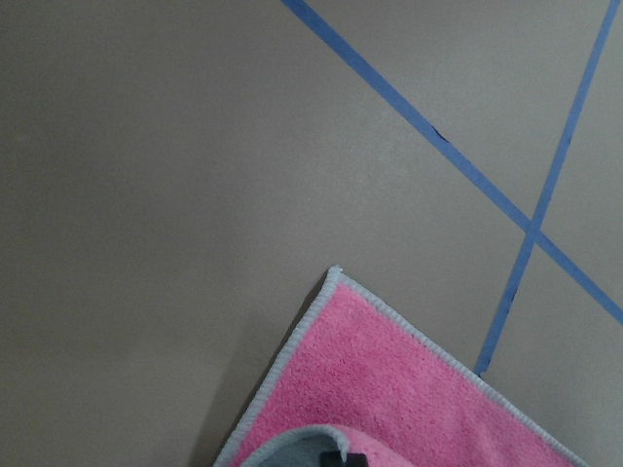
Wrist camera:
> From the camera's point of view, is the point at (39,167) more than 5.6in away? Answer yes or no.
yes
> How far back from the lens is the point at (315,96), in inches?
9.4in
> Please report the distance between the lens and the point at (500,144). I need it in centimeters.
30.0cm
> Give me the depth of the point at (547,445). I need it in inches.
11.5in
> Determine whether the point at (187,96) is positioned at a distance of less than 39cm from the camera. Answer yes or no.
yes
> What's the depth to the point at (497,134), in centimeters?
30.0cm
